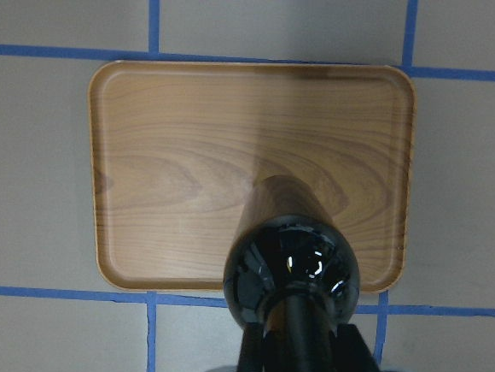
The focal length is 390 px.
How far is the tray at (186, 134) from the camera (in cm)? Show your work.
True size ≈ 31.3 cm
Edges: (93, 174), (409, 178)
Apparent size = sqrt((409 - 93)^2 + (178 - 174)^2) = 316 px
Distance = focal length * true size / apparent size = 390 * 31.3 / 316 = 38.6 cm
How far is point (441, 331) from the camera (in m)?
0.426
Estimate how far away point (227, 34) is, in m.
0.373
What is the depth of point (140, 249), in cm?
40.4
